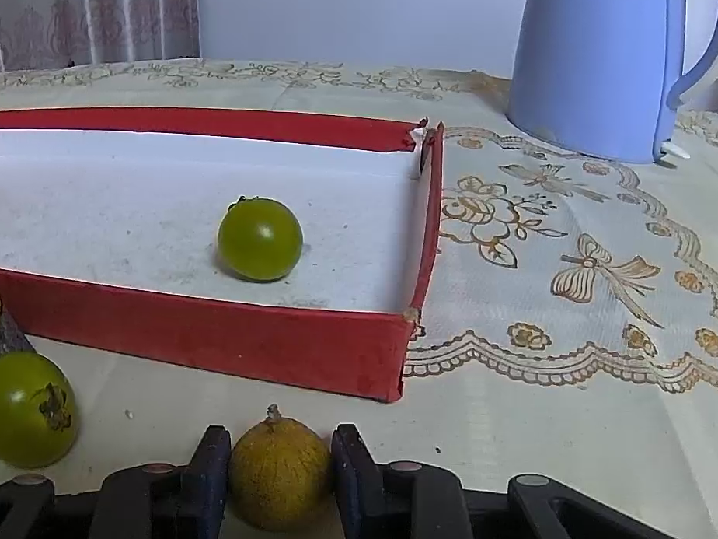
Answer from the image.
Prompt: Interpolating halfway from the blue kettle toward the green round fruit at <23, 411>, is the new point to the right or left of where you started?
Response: left

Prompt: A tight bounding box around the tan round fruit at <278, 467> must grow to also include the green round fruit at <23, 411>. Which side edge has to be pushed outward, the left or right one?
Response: left

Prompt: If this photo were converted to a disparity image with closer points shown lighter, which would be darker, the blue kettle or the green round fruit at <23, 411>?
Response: the blue kettle

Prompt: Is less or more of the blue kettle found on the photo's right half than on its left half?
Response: more

